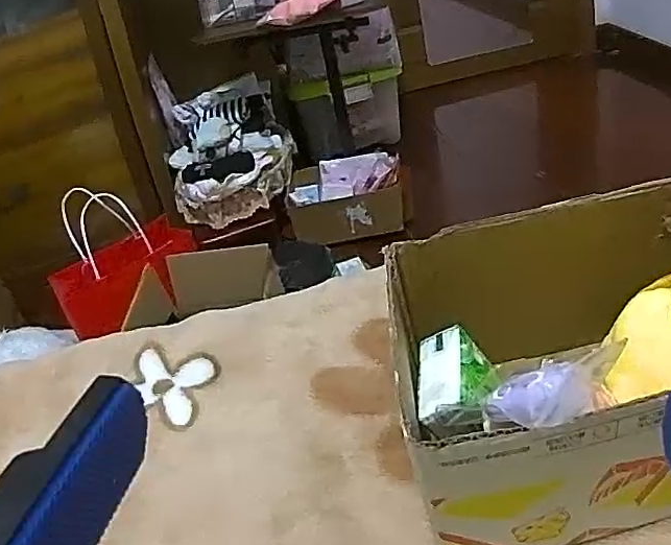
camera depth of pixel (571, 282)	36.5 cm
viewer distance to the wooden floor at pixel (551, 125)	172.9 cm
the red bag at pixel (113, 271) minus the pale purple bag at pixel (541, 392) depth	68.7 cm
nearer of the small loaded table at pixel (301, 10) and the brown flowered blanket at pixel (259, 522)	The brown flowered blanket
the green packet at pixel (447, 365) z-depth	30.8 cm
